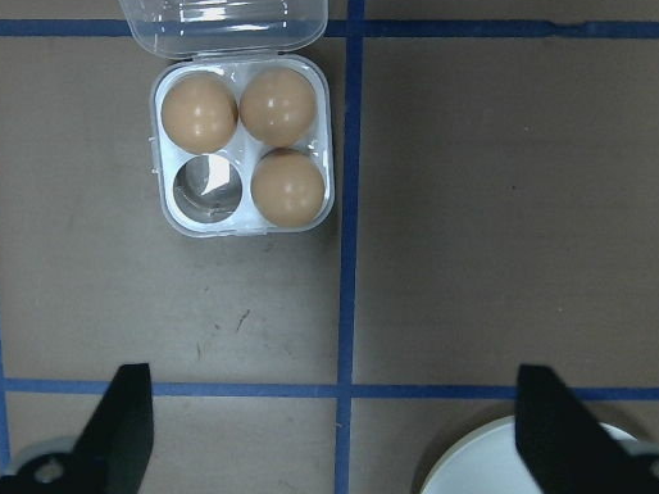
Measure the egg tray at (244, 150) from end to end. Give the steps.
Real size ≈ 10.2 cm
Edges: (153, 150), (330, 140)
Size in the image = √((330 - 153)² + (150 - 140)²) = 177 px
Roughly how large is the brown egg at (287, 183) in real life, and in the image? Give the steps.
Real size ≈ 4.2 cm
Edges: (287, 150), (287, 226)
Size in the image = 226 - 150 = 76 px
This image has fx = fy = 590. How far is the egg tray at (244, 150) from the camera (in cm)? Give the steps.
Depth = focal length · real size / size in the image = 590 · 10.2 / 177 = 34.0 cm
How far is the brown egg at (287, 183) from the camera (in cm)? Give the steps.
Depth = focal length · real size / size in the image = 590 · 4.2 / 76 = 32.6 cm
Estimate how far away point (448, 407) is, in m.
0.41
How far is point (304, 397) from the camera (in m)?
0.41
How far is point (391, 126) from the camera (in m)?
0.37
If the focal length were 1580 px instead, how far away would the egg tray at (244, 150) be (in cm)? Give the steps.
Depth = focal length · real size / size in the image = 1580 · 10.2 / 177 = 91.1 cm
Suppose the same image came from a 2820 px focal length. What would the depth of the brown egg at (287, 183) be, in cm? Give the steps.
Depth = focal length · real size / size in the image = 2820 · 4.2 / 76 = 155.8 cm
